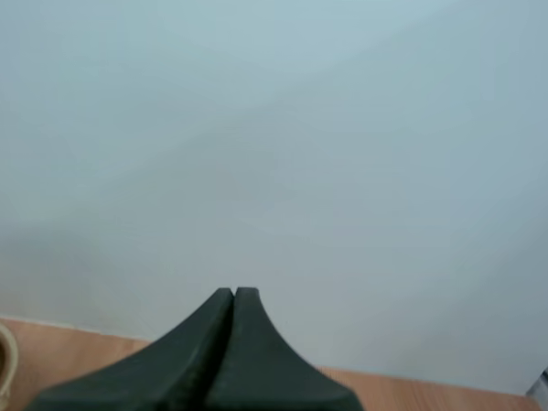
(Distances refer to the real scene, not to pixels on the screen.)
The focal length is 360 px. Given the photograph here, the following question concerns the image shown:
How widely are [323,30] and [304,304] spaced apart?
0.285 meters

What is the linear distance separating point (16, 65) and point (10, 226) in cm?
17.6

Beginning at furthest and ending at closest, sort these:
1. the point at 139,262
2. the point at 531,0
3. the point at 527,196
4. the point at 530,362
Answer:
the point at 530,362
the point at 139,262
the point at 527,196
the point at 531,0

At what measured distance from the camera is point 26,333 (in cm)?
42.9

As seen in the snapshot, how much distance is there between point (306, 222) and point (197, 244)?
0.119 meters

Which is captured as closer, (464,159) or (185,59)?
(185,59)

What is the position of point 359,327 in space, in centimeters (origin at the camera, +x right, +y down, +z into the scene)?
(10.2, 14.6, 42.4)

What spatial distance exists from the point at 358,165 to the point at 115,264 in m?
0.284

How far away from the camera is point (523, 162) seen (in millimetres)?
316

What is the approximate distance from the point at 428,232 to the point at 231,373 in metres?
0.335

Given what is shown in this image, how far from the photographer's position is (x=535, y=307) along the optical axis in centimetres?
39.4

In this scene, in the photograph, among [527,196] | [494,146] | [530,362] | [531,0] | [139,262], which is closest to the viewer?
[531,0]

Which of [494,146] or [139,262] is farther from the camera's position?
[139,262]

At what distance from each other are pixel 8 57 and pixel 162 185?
16.0 centimetres

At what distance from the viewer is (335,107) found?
0.301 meters

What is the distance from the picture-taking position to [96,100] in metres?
0.306

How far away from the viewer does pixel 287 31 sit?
0.274 m

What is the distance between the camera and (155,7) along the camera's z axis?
0.269 m

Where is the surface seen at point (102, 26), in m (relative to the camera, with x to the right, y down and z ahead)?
(-0.134, -0.141, 0.277)

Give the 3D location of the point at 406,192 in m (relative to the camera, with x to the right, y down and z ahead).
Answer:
(0.126, -0.012, 0.335)

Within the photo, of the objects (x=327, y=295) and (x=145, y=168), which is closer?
(x=145, y=168)

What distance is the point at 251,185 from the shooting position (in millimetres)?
339

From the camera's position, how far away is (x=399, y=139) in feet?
1.021
